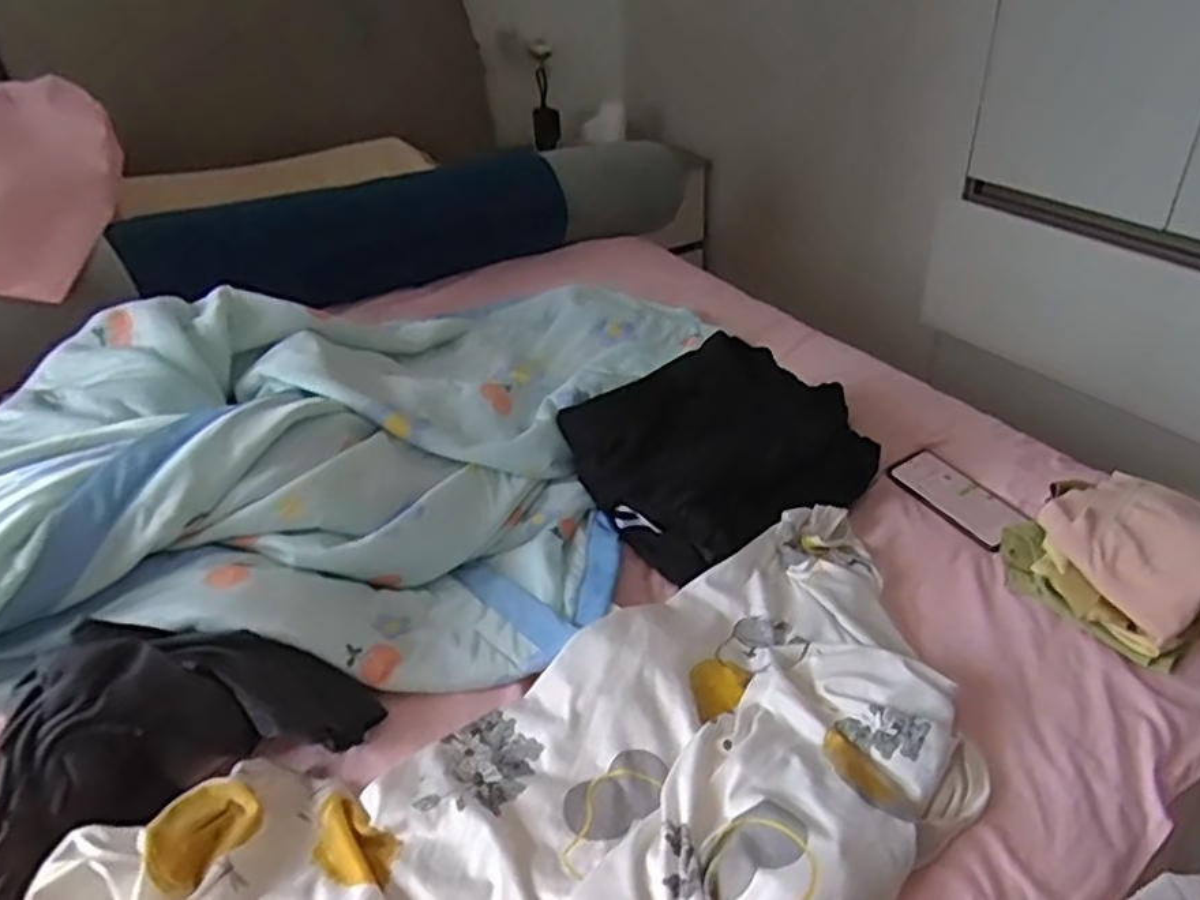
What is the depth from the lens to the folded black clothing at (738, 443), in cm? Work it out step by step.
Opposite edges: (602, 510), (842, 388)
Actual span parallel to the image plane ~ 30.2 cm
Span in pixels = sqrt((842 - 602)**2 + (510 - 388)**2) = 269 px
Focal length ~ 810 px
Depth = focal length * actual span / span in pixels = 810 * 30.2 / 269 = 90.9 cm
